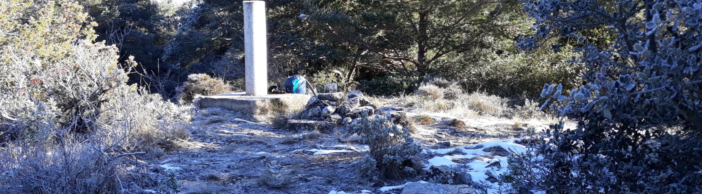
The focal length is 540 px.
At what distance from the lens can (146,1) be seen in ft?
71.3

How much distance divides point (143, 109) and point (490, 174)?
3202 mm

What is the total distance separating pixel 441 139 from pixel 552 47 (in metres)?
2.79

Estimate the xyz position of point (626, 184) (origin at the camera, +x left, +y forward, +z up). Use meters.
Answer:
(-1.18, 2.32, -0.37)

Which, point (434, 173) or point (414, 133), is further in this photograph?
point (414, 133)

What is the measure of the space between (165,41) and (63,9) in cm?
1364

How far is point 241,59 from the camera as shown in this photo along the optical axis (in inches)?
569

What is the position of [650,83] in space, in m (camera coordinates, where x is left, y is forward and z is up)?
(-0.95, 1.72, 0.04)

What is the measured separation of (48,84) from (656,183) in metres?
5.25

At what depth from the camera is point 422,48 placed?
13.6 meters

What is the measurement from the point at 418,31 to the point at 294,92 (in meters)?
5.01

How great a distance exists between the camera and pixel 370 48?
1348 cm

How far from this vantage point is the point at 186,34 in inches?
617

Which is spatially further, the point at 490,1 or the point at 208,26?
the point at 208,26

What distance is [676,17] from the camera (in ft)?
5.77

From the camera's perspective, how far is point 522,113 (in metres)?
7.73

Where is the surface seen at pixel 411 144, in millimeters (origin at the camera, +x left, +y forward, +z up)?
(-469, 4210, -370)

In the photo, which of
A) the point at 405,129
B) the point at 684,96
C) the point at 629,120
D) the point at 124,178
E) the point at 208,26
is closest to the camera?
the point at 684,96

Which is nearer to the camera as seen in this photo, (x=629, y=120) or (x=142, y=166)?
(x=629, y=120)

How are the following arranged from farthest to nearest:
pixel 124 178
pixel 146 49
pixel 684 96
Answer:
pixel 146 49 → pixel 124 178 → pixel 684 96

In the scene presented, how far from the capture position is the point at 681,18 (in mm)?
1764

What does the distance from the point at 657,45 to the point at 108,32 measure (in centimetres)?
2000

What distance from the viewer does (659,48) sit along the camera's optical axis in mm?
1896
